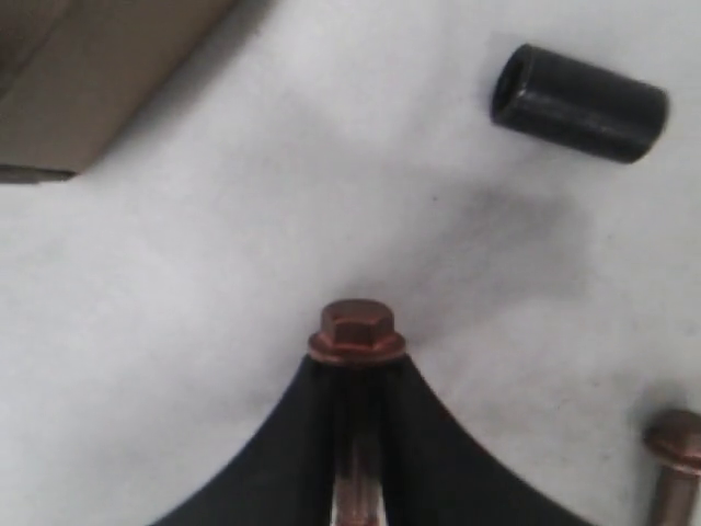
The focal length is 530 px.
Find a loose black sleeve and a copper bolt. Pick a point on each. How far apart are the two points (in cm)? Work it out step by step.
Loose black sleeve: at (579, 87), depth ≈ 12.1 cm
Copper bolt: at (357, 332), depth ≈ 11.3 cm
Gap in the image plane ≈ 7.3 cm
Depth gap = 12.1 - 11.3 = 0.8 cm
Total distance = sqrt(gap in the image plane^2 + depth gap^2) = sqrt(7.3^2 + 0.8^2) = 7.3 cm
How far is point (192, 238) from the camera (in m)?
0.132
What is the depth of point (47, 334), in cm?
13.0
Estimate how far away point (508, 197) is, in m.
0.140
